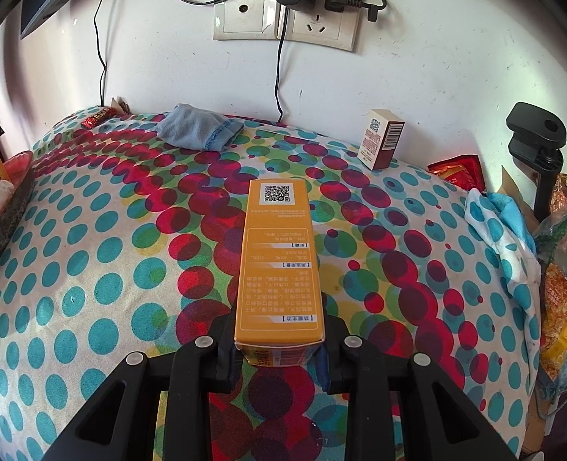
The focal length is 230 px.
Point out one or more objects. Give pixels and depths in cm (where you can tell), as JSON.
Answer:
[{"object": "long orange box", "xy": [280, 261], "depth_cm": 8.9}, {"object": "red wrapper", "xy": [96, 117], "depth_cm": 28.7}, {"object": "blue sock", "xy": [199, 130], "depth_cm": 21.9}, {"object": "small white-and-brown box", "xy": [380, 140], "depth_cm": 20.7}, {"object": "dotted cover", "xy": [88, 268], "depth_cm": 12.7}, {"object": "black clamp stand", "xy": [540, 147]}]

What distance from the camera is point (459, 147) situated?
22.1cm

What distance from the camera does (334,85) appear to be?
230 mm

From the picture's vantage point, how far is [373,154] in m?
0.224

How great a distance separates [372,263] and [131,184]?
0.224 m

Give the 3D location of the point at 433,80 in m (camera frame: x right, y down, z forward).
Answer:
(0.169, -0.170, 0.182)

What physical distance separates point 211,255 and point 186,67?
28.4cm

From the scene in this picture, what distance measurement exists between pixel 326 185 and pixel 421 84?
0.173 metres

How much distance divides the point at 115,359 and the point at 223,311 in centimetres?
7.4

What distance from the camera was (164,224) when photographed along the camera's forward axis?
162 millimetres

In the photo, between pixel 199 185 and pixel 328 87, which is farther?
pixel 328 87

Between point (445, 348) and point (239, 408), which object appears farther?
point (445, 348)

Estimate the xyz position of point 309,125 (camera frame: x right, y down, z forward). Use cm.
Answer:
(3.4, -13.5, 27.8)

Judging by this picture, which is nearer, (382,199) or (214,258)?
(214,258)

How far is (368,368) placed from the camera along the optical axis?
6.2 cm

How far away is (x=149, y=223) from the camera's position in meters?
0.161

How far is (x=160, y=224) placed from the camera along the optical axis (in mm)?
161

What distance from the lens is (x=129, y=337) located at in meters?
0.104
